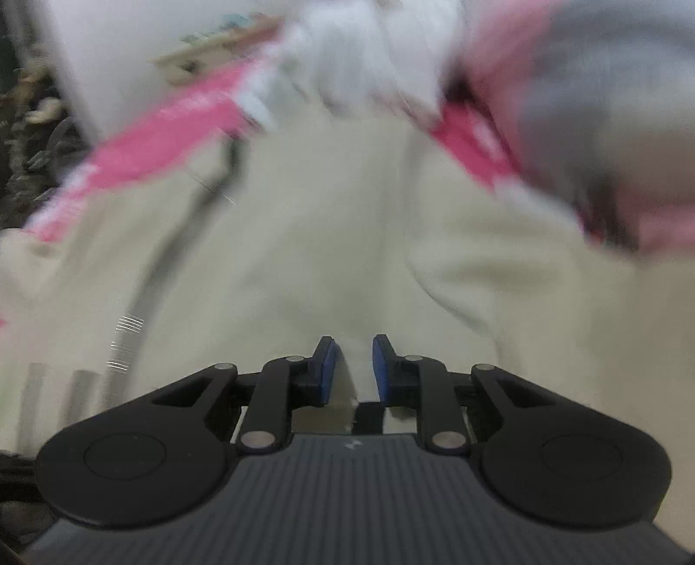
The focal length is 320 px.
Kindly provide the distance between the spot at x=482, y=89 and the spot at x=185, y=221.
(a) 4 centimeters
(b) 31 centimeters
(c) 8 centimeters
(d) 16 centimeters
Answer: b
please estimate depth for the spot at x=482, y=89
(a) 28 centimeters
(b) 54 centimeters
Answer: a
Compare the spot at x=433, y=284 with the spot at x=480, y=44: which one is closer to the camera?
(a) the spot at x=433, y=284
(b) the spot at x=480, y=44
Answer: a
